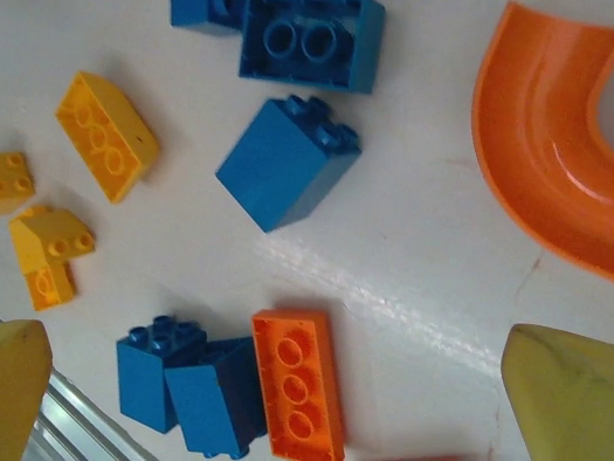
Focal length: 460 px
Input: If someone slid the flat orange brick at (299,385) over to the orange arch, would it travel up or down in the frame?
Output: Up.
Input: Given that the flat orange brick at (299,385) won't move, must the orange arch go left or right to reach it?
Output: Left.
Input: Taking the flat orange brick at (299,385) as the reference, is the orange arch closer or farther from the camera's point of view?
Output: Closer.
